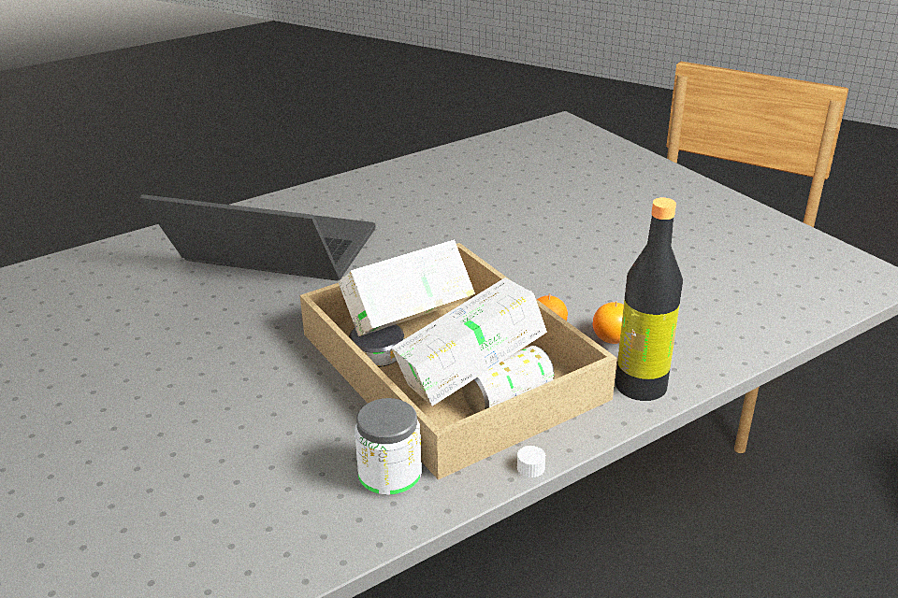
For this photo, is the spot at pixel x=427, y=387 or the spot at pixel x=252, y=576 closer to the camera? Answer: The nearer to the camera, of the spot at pixel x=427, y=387 and the spot at pixel x=252, y=576, is the spot at pixel x=252, y=576.
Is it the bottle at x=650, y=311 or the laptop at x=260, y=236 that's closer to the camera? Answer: From the camera's viewpoint, the closer of the bottle at x=650, y=311 and the laptop at x=260, y=236 is the bottle.
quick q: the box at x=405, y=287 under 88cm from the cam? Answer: no
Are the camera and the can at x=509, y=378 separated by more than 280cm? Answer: no
